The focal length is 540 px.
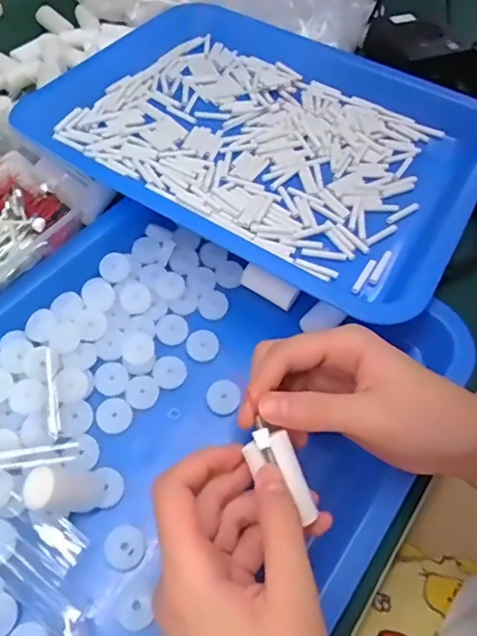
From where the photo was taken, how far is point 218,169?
40.9 centimetres

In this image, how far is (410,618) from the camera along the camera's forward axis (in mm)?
438

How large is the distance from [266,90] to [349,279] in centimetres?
21.5

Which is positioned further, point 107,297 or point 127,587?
point 107,297

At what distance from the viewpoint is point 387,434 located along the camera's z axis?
26.5cm

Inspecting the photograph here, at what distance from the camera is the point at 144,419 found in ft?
1.114

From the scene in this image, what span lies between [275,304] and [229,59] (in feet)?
0.874

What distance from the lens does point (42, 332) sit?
1.141 feet

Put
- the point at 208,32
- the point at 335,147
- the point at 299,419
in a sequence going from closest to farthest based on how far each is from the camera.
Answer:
the point at 299,419 < the point at 335,147 < the point at 208,32

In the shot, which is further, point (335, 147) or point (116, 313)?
point (335, 147)

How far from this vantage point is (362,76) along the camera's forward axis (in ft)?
1.543

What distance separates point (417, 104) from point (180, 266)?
256 millimetres

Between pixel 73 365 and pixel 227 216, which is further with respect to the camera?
pixel 227 216

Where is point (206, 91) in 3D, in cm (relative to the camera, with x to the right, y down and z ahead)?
(-2.9, -20.4, 46.7)

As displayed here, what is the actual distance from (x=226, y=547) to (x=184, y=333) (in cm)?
14.4

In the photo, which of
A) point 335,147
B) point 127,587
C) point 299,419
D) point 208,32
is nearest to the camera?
point 299,419

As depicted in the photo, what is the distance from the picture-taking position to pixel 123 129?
0.428 m

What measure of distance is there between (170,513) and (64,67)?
416 millimetres

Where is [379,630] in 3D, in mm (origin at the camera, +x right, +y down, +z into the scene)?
(104, 230, 429)

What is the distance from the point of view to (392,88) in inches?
18.21

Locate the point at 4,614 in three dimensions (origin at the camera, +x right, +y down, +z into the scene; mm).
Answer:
(-116, 145, 280)

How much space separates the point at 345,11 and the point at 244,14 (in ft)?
0.338

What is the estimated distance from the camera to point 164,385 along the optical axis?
13.77 inches
